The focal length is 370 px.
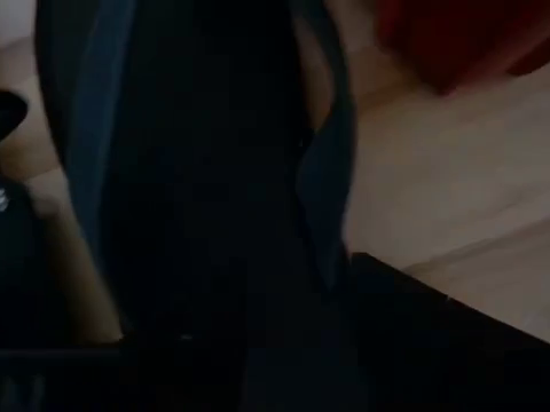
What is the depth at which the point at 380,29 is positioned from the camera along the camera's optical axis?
15.5 cm

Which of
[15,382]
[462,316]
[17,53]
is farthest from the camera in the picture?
[17,53]

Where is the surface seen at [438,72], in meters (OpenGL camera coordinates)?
(0.068, 0.055, -0.155)

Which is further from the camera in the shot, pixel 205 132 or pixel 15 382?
pixel 205 132

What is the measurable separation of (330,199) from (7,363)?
0.12 meters

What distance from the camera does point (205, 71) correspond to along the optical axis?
14.8 cm

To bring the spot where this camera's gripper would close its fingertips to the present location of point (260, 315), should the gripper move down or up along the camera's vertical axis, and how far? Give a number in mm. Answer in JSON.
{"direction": "down", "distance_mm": 24}

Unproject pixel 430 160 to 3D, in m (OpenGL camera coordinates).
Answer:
(0.067, 0.019, -0.160)

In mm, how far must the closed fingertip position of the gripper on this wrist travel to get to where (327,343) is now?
51

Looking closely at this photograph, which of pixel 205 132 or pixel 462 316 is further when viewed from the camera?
pixel 205 132

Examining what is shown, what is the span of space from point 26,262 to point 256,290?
91mm

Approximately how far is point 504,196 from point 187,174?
132 millimetres

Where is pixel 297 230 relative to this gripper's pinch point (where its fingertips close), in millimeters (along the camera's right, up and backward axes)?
(1, 10, -43)

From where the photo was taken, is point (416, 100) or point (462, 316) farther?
point (416, 100)

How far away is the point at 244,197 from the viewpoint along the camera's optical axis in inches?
5.96

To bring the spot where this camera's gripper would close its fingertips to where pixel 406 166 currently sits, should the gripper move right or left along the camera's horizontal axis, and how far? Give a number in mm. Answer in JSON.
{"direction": "right", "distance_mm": 48}

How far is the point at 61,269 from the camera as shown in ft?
0.53

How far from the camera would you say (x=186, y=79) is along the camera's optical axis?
145 millimetres

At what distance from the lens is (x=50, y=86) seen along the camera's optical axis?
15.5 cm

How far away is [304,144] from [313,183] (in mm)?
19

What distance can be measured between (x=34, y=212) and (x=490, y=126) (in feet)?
0.64

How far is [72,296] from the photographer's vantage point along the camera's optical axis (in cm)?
15.9

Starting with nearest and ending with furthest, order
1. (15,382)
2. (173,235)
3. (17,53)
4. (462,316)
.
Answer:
1. (15,382)
2. (462,316)
3. (173,235)
4. (17,53)

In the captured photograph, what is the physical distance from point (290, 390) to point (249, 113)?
0.369 ft

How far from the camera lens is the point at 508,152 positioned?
0.16 metres

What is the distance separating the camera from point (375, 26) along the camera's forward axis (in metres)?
0.17

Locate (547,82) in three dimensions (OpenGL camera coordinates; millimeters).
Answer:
(117, 53, -160)
